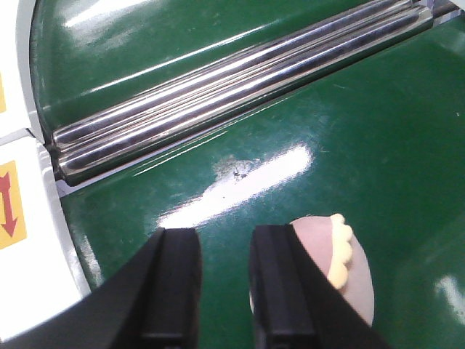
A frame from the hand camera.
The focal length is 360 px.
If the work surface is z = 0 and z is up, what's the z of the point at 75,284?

Its height is 37 millimetres.

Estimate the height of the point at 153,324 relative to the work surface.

It's 224 millimetres up.

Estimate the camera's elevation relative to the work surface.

It's 301 millimetres up.

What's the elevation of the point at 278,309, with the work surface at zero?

Its height is 224 millimetres.

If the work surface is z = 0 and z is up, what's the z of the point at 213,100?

It's 0 millimetres up.

